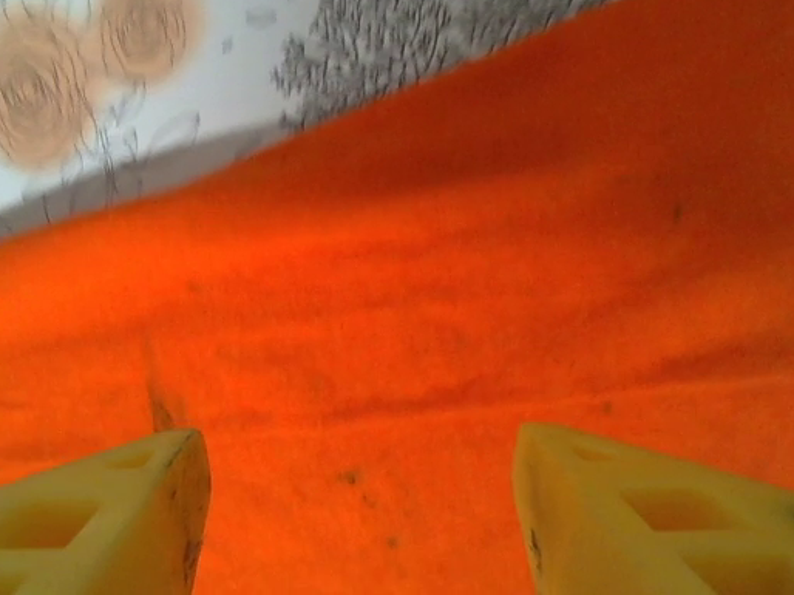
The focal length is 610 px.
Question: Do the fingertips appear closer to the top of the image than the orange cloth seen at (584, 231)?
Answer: No.

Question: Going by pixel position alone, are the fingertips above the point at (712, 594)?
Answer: Yes.

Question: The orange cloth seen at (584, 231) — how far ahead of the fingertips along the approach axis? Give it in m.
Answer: Around 0.049 m forward.

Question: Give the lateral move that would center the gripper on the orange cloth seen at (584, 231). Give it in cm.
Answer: My estimate is 5.0 cm right.

